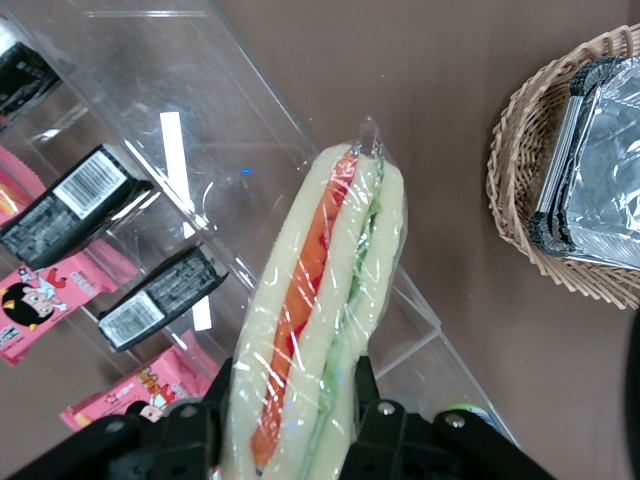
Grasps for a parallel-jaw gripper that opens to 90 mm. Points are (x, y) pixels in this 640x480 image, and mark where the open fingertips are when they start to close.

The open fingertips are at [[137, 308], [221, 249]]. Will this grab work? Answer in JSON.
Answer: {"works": false, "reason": "too_narrow"}

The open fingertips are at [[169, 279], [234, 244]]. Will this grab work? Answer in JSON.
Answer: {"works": false, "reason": "finger_hits_object"}

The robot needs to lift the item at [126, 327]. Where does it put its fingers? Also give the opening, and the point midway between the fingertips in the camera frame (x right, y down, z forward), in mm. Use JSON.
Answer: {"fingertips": [[144, 251], [200, 311]], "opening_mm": 51, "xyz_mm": [-95, 26, 242]}

